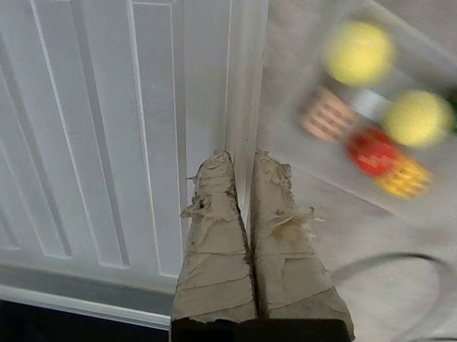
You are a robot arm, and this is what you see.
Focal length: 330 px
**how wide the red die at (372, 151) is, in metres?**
0.070 metres

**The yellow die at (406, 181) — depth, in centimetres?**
43.0 centimetres

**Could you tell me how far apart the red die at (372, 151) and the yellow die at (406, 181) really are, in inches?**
2.6 inches

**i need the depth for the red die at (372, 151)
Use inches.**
16.5 inches

